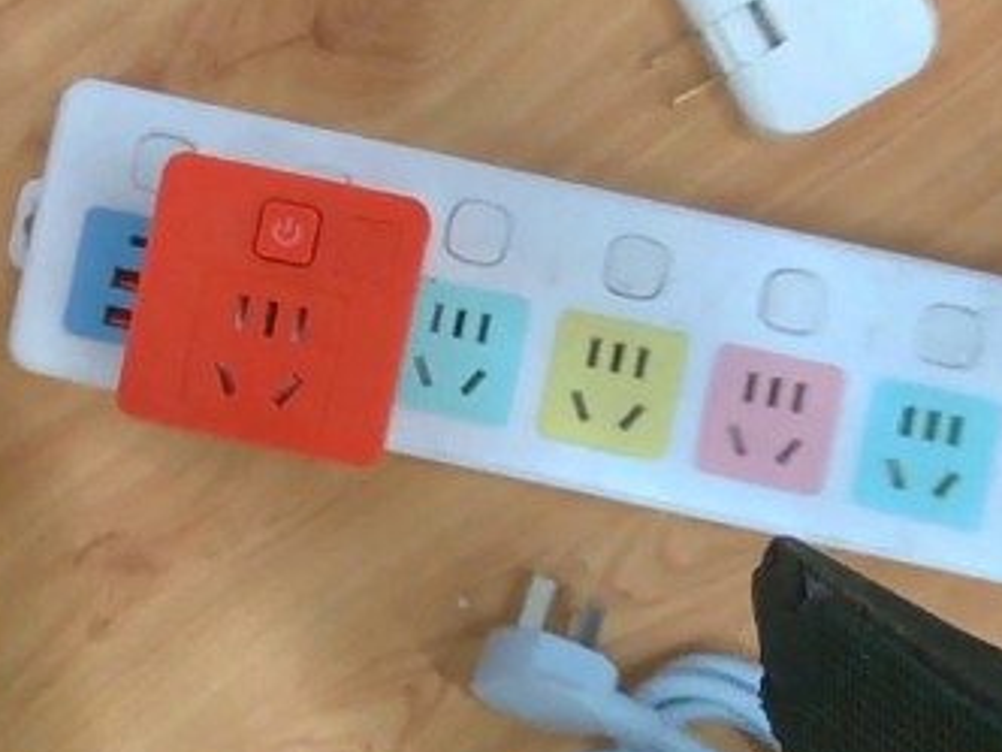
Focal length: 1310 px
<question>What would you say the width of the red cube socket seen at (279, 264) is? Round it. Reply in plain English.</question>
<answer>I'd estimate 6 centimeters.</answer>
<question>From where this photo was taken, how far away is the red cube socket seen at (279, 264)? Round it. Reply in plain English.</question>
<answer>Close to 28 centimeters.</answer>
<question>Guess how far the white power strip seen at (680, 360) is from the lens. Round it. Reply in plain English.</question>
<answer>The camera is 34 centimeters from the white power strip seen at (680, 360).</answer>
